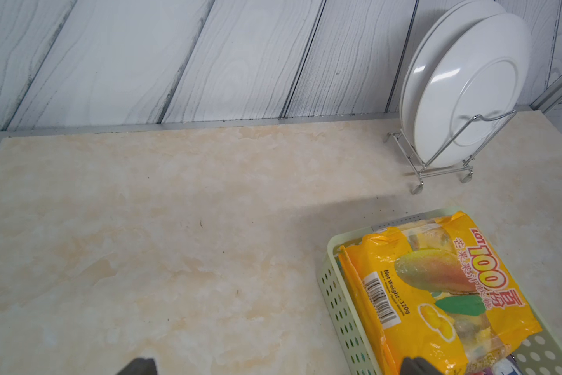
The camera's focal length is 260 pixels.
How far must I push the gripper forward so the fingertips line up with the yellow bag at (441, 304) in cm? Return JSON. Answer: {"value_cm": 12.1}
End effector frame, image vertical: up or down toward the basket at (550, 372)? Return JSON. Answer: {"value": "down"}
Operator question: is the yellow bag to the gripper's left in this view? Return JSON. Answer: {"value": false}
The basket - right of the hand or not? Return JSON. Answer: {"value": true}
How deep is the basket relative to the fingertips, in the gripper's pointing direction in cm? Return JSON. Answer: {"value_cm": 11.1}
